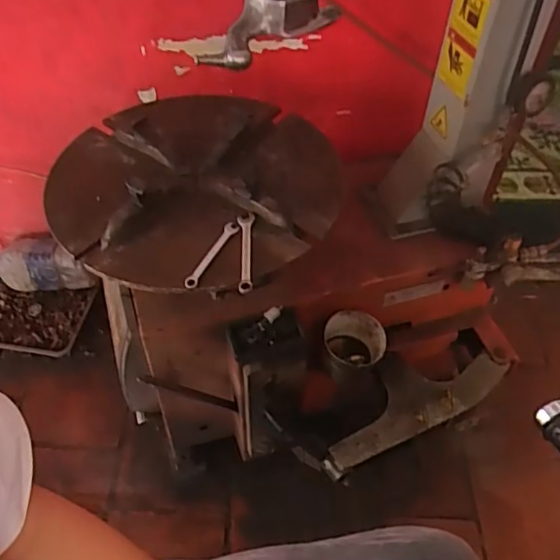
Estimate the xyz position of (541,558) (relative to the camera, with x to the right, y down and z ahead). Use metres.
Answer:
(0.588, 0.629, 1.293)

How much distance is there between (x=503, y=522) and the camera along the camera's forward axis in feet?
4.463

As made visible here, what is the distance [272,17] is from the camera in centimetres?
59.5

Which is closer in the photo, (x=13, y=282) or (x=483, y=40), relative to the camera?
(x=483, y=40)

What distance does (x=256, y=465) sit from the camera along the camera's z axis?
1442mm

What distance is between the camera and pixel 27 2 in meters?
1.266

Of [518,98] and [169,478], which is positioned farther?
[169,478]

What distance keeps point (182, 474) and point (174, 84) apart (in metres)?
0.985

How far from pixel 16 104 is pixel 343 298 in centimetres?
95.7

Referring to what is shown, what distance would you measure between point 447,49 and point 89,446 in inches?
50.43

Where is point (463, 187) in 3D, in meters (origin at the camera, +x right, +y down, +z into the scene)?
(0.354, -0.177, 1.140)

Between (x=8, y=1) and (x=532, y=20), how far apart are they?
3.480ft

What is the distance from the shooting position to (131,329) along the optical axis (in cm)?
107.1

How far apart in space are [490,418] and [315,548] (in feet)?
3.579

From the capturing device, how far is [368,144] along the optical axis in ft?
5.018

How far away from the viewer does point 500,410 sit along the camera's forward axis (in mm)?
1510

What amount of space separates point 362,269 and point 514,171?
1270 millimetres

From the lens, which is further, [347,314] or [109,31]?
[109,31]

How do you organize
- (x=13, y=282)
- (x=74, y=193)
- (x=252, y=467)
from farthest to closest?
(x=13, y=282)
(x=252, y=467)
(x=74, y=193)

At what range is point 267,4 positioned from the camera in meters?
0.580

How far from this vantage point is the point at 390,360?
4.360 ft

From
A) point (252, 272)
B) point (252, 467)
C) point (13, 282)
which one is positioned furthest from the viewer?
point (13, 282)

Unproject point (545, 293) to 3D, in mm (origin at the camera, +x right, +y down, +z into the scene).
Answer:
(837, 46, 1862)
